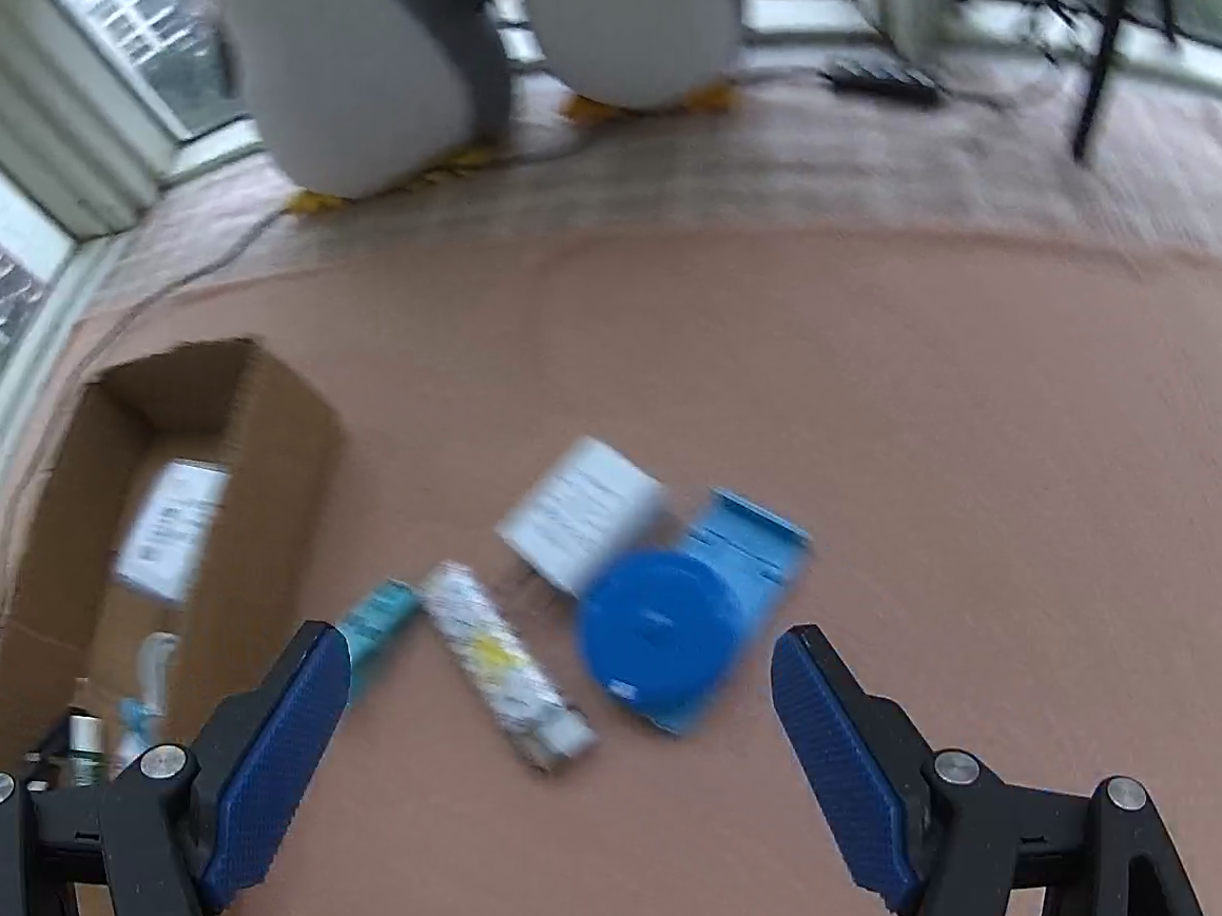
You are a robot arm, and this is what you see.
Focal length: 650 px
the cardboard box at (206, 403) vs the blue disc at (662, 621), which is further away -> The cardboard box
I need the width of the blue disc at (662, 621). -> ~4.9 cm
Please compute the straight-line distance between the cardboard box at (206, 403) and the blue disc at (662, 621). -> ~25.5 cm
